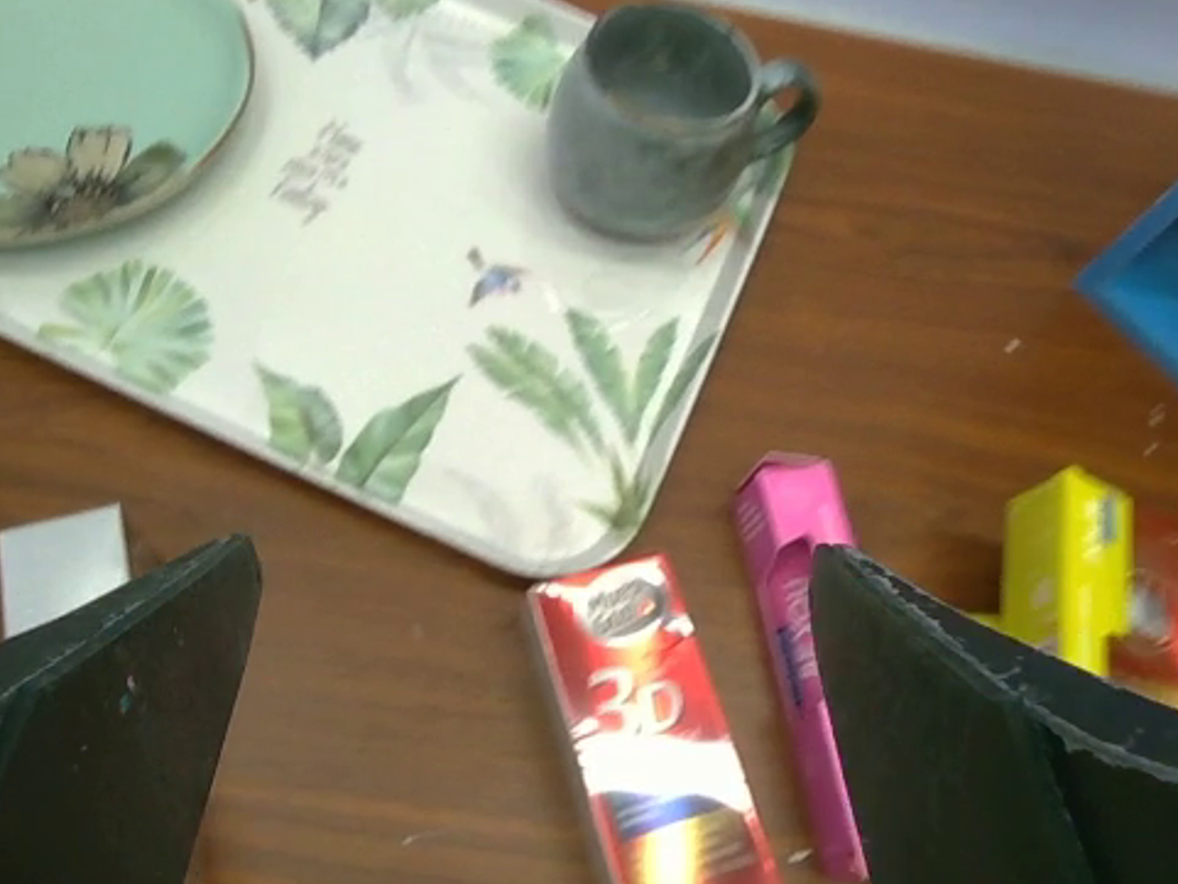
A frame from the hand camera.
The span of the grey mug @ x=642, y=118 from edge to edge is 9 cm.
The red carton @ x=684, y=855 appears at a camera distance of 33 cm.
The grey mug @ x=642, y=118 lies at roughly 40 cm from the camera.
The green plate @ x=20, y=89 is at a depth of 45 cm.
